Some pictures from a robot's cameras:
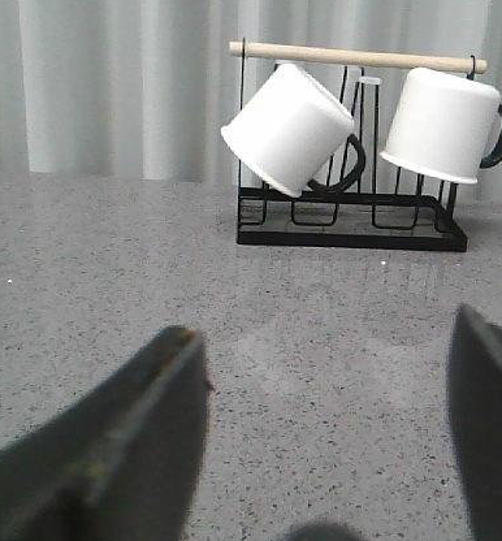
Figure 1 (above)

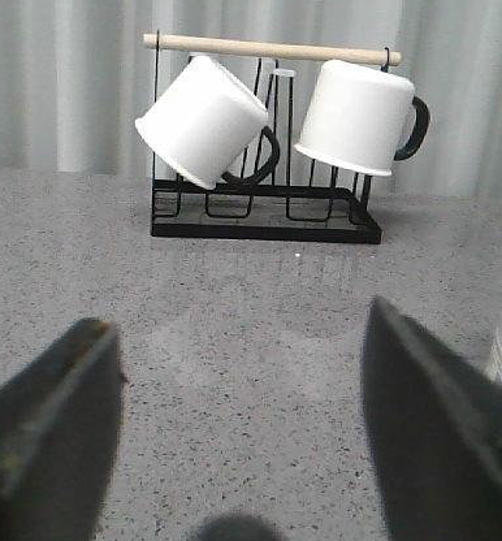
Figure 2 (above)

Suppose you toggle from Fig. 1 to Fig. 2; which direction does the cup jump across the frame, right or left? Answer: left
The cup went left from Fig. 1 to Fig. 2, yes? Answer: yes
